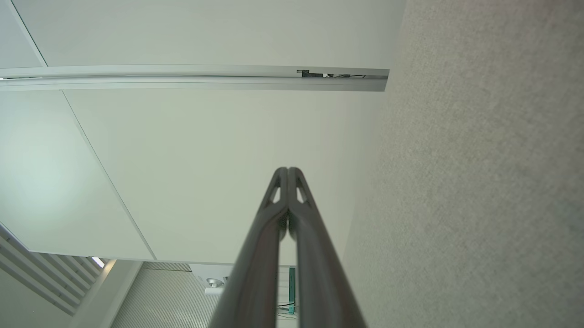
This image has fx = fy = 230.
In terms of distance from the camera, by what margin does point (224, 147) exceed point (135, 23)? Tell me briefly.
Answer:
Something like 21.9 centimeters.
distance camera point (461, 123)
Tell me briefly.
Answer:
Roughly 16.4 centimeters from the viewpoint.
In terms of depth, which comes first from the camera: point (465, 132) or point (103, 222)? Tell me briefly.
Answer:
Point (465, 132) sits closer.
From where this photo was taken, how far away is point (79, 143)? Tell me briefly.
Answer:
The depth is 80.3 centimeters.
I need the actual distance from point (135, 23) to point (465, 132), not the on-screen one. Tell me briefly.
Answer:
Looks like 77.6 centimeters.
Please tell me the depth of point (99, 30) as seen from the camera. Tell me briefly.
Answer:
Somewhere near 59.5 centimeters.
